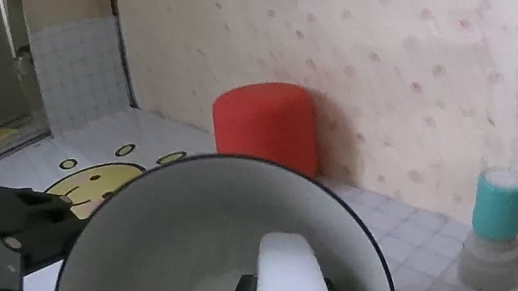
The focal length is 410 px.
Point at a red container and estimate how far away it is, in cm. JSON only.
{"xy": [266, 121], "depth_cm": 28.1}
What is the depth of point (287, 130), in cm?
28.7
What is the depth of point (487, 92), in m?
0.206
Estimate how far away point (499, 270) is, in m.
0.189
